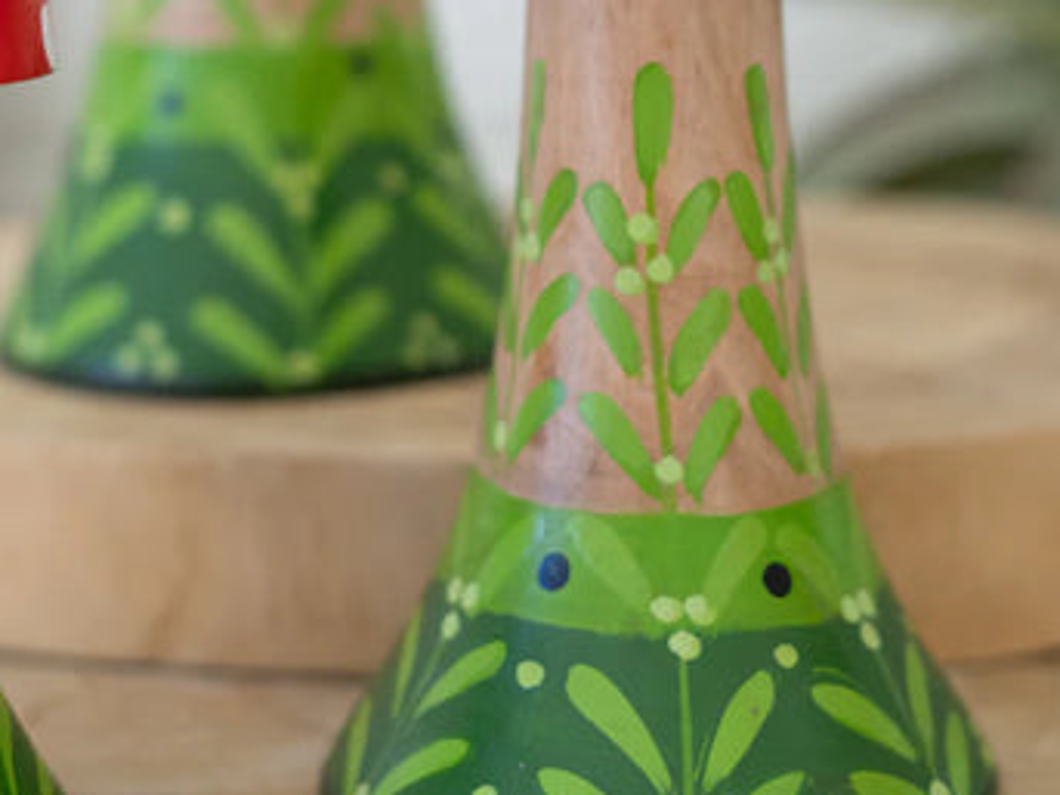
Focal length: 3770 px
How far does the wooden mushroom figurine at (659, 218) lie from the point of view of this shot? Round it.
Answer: approx. 23 inches
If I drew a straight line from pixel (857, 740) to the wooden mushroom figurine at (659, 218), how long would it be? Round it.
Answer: approx. 3 inches
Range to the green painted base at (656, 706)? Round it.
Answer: approx. 22 inches
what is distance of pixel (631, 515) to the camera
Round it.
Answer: approx. 23 inches
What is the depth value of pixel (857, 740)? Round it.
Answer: approx. 23 inches
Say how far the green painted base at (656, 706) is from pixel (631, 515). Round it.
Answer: approx. 1 inch
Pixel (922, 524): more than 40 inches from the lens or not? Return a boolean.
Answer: false
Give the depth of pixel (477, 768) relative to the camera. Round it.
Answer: approx. 22 inches
